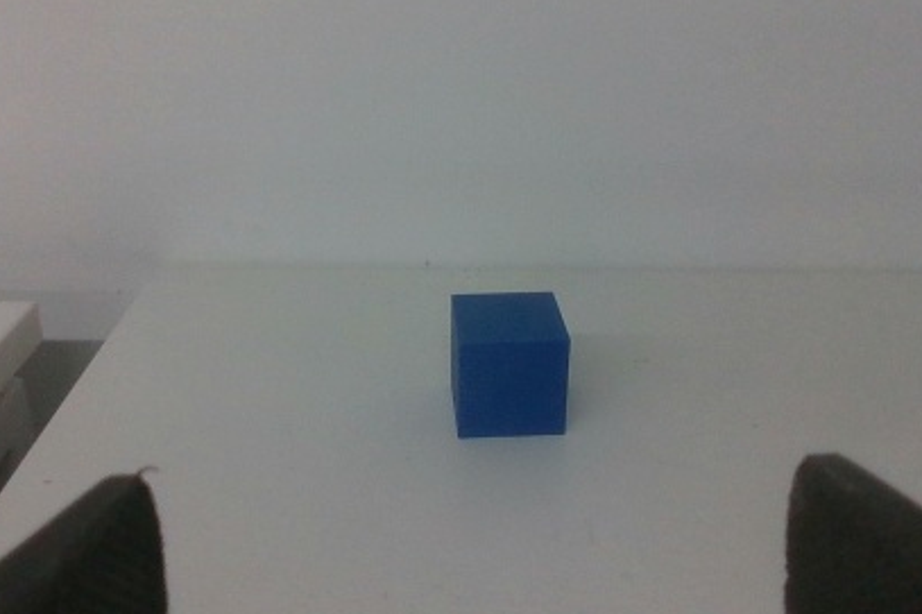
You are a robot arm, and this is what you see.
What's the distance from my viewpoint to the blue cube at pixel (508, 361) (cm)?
Roughly 44.3 centimeters
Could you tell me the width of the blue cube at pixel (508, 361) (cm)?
Roughly 5.0 centimeters
